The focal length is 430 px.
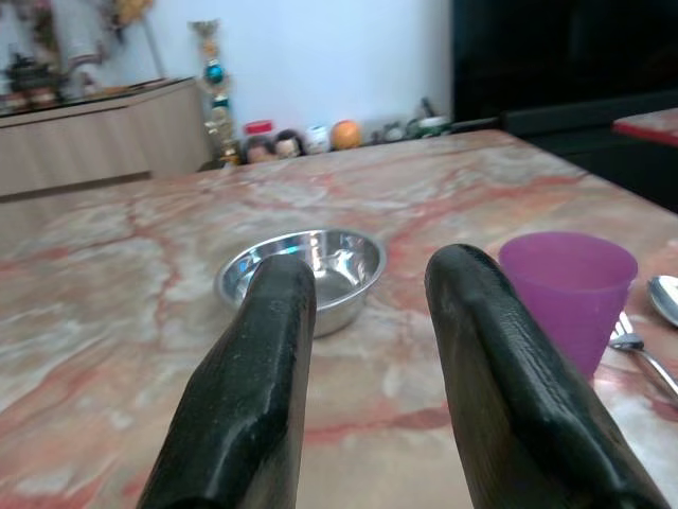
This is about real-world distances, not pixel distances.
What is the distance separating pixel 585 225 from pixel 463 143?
43.1 centimetres

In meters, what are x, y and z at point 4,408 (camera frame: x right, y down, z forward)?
(-0.260, 0.119, 0.330)

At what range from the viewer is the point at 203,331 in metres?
0.384

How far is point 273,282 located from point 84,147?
3.553 ft

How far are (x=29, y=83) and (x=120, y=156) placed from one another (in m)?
0.257

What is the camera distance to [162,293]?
0.459 metres

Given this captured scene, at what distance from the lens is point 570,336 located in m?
0.246

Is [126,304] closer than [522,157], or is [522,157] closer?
[126,304]

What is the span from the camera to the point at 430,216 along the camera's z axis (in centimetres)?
54.2

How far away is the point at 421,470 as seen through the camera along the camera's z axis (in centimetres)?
23.4

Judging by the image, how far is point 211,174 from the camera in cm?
89.0

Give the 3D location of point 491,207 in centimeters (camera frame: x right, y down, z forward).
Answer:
(18.8, -5.9, 54.6)

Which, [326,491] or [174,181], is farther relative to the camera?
[174,181]

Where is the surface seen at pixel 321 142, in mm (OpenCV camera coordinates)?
(-74, -383, 1489)

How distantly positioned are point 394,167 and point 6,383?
613 millimetres

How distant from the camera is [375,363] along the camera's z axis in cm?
31.5

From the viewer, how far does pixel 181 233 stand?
0.613 metres

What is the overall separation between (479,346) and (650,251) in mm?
429

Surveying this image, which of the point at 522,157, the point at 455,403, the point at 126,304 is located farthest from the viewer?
the point at 522,157

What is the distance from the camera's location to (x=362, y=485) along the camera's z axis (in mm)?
231

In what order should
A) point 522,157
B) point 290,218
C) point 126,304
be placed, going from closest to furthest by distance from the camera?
point 126,304 → point 290,218 → point 522,157

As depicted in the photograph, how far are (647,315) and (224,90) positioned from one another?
1.441 m
